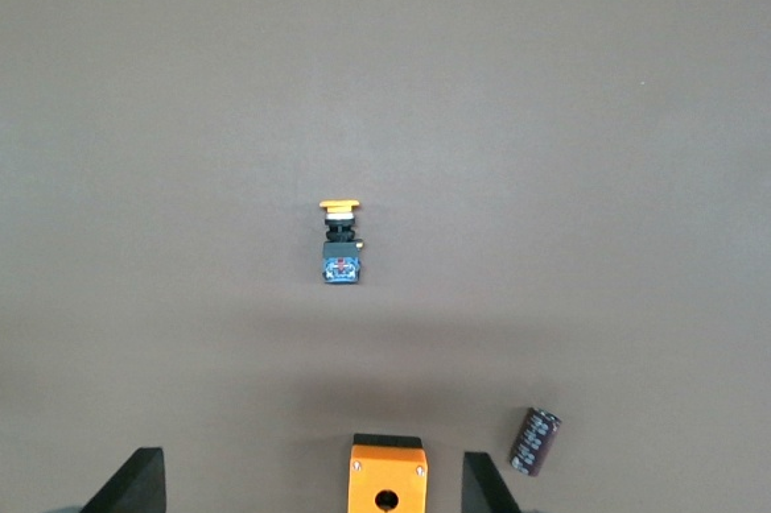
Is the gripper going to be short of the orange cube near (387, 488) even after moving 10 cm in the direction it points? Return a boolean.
true
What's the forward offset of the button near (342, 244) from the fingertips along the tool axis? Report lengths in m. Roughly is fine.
0.34 m
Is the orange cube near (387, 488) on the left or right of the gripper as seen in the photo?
right
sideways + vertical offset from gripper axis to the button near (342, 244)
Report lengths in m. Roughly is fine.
0.01 m to the right, then 0.05 m up
